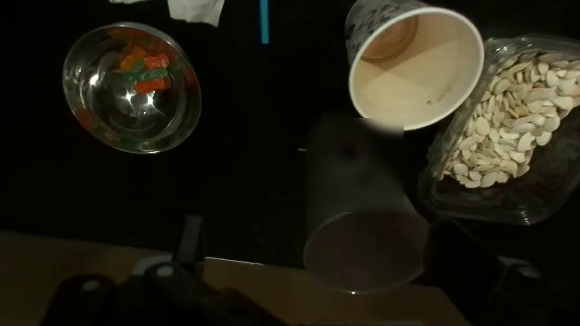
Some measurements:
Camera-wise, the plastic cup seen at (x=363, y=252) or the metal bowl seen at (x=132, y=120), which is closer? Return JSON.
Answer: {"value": "plastic cup"}
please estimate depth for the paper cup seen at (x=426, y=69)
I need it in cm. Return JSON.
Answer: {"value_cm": 34.3}
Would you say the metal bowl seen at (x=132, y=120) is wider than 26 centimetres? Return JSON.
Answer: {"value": false}
